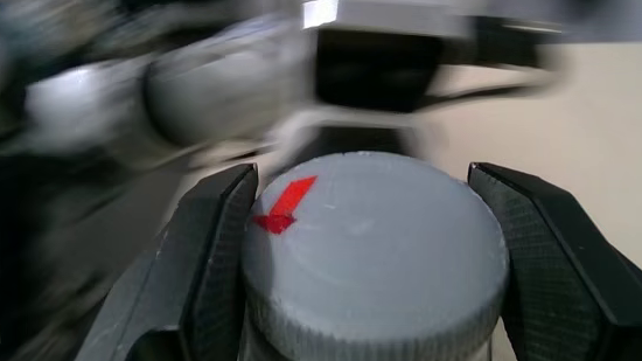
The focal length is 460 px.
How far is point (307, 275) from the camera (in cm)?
7.2
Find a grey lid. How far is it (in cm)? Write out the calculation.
Pixel: (375, 275)
Opposite edges: (244, 251), (504, 281)
Size in the image = √((504 − 244)² + (281 − 251)²) = 262 px
Actual size ≈ 4.3 cm
Depth = focal length × actual size ÷ size in the image = 460 × 4.3 ÷ 262 = 7.5 cm
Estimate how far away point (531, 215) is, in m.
0.07
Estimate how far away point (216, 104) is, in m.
0.26
